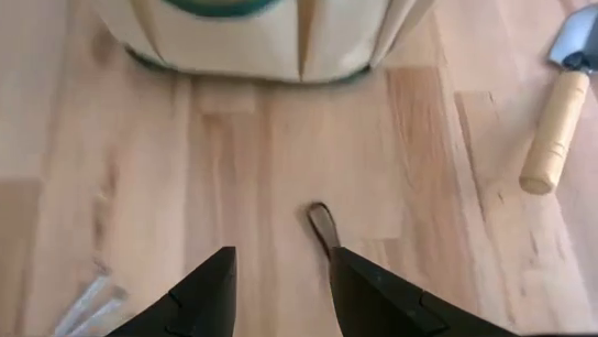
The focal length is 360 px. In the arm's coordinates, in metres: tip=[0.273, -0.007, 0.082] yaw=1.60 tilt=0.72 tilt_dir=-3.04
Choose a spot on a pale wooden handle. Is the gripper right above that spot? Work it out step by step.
Pale wooden handle: at (542, 169)
Going straight down, the gripper lands at: (283, 291)
Error right in the image ≈ 0.142 m
Error up in the image ≈ 0.061 m
Image right, in the arm's axes = (cos(yaw), sin(yaw)) = (cos(1.60), sin(1.60)) = (-0.029, 1.000)
Image up, in the arm's axes = (-sin(yaw), cos(yaw)) = (-1.000, -0.029)
Move = error right · image right + error up · image up = 0.142 · (-0.029, 1.000) + 0.061 · (-1.000, -0.029) = (-0.065, 0.140) m
Target = tip + move = (0.273, -0.007) + (-0.065, 0.140) = (0.208, 0.133) m
Distance to move = √((-0.065)² + 0.140²) = 0.154 m
Lined up (within 0.02 m)? 0.154 ≥ 0.02, so no
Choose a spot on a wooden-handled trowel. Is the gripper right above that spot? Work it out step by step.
Wooden-handled trowel: at (574, 53)
Going straight down, the gripper lands at: (283, 291)
Error right in the image ≈ 0.204 m
Error up in the image ≈ 0.158 m
Image right, in the arm's axes = (cos(yaw), sin(yaw)) = (cos(1.60), sin(1.60)) = (-0.029, 1.000)
Image up, in the arm's axes = (-sin(yaw), cos(yaw)) = (-1.000, -0.029)
Move = error right · image right + error up · image up = 0.204 · (-0.029, 1.000) + 0.158 · (-1.000, -0.029) = (-0.164, 0.199) m
Target = tip + move = (0.273, -0.007) + (-0.164, 0.199) = (0.109, 0.192) m
Distance to move = √((-0.164)² + 0.199²) = 0.258 m
Lined up (within 0.02 m)? 0.258 ≥ 0.02, so no
